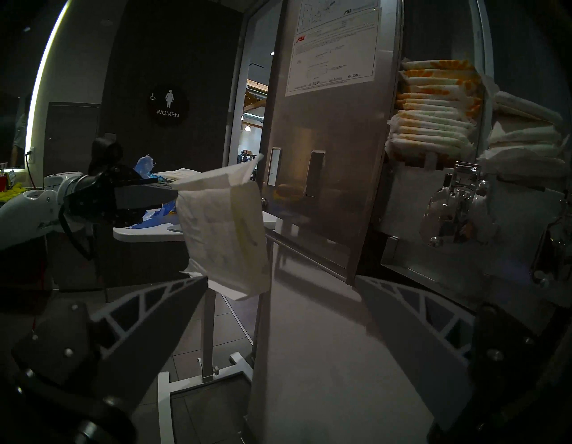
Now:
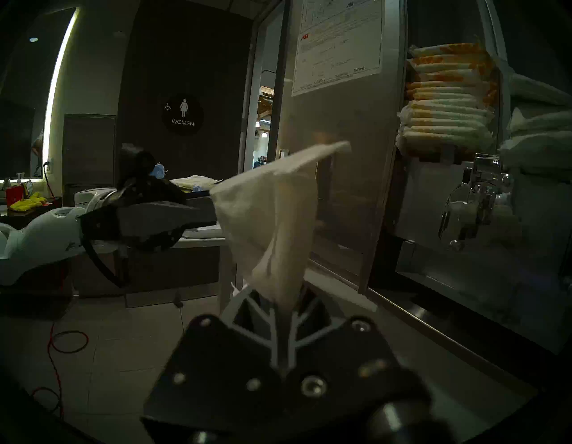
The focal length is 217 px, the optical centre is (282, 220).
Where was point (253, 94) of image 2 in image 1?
[240, 87]
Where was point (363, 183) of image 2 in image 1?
[352, 183]
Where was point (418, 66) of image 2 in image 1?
[409, 78]
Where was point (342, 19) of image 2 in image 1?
[339, 25]
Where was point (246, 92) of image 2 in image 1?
[233, 85]
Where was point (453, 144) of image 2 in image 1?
[436, 152]
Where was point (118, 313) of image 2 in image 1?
[99, 307]
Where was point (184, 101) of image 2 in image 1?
[170, 92]
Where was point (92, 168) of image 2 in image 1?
[73, 158]
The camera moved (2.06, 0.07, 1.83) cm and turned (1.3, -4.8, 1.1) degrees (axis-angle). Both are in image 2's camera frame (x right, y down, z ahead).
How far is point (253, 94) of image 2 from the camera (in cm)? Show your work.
Match in image 1: (240, 87)
Lens distortion: too large to triangulate
Depth ≈ 173.0 cm
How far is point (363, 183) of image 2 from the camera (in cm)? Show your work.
Match in image 1: (352, 183)
Lens distortion: small
Without the rotation = (352, 183) rotated by (-1.3, 4.8, -1.1) degrees = (372, 185)
Disparity in x = 372 - 363 = 9 px, too small to triangulate
Depth ≈ 31.5 cm
